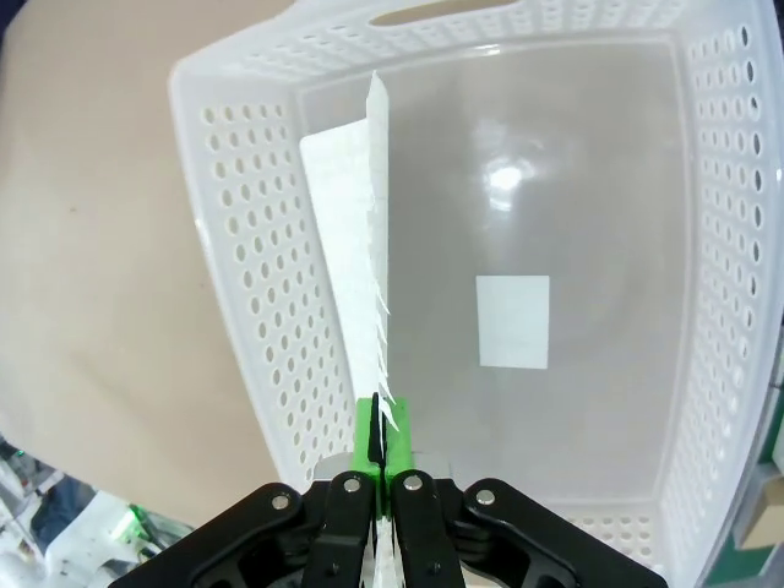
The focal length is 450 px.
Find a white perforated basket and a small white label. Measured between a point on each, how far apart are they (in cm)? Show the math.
White perforated basket: pixel (239, 244), depth ≈ 17.9 cm
Small white label: pixel (512, 321), depth ≈ 21.5 cm
Gap in the image plane ≈ 12.8 cm
Depth gap = 21.5 - 17.9 = 3.6 cm
Straight-line distance = sqrt(gap in the image plane^2 + depth gap^2) = sqrt(12.8^2 + 3.6^2) = 13.3 cm
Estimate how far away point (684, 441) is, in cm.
19.5
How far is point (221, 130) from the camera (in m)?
0.165
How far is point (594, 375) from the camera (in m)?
0.212
